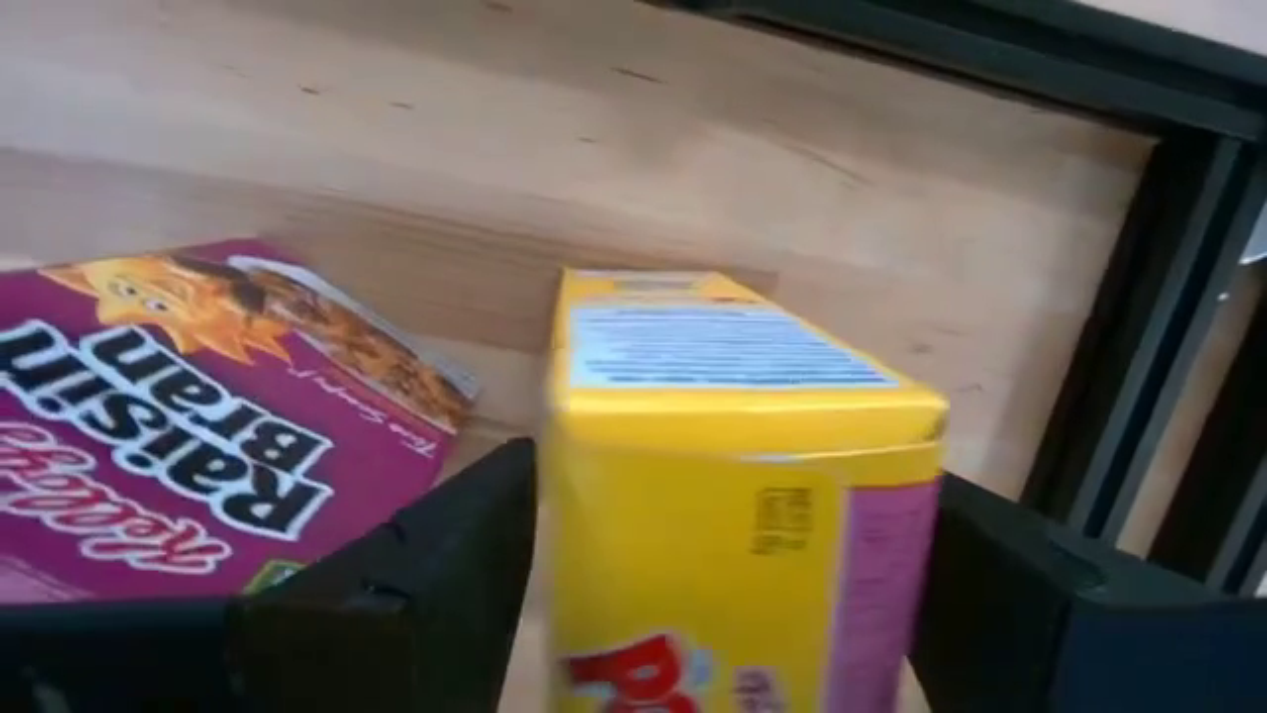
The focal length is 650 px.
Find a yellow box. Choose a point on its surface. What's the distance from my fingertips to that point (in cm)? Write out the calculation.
Where the fingertips would meet: at (708, 467), depth: about 10.9 cm
Yellow box: at (733, 498), depth: about 7.4 cm
Forward = object depth - fingertip depth = 7.4 - 10.9 = -3.5 cm
Right of the fingertips: about -0.1 cm
Down from the fingertips: about -0.2 cm
Straight-line distance = sqrt(forward^2 + right^2 + down^2) = sqrt((-3.5)^2 + (-0.1)^2 + (-0.2)^2) = 3.5 cm
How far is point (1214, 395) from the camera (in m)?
0.21
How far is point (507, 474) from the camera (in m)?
0.09
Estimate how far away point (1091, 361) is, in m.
0.20
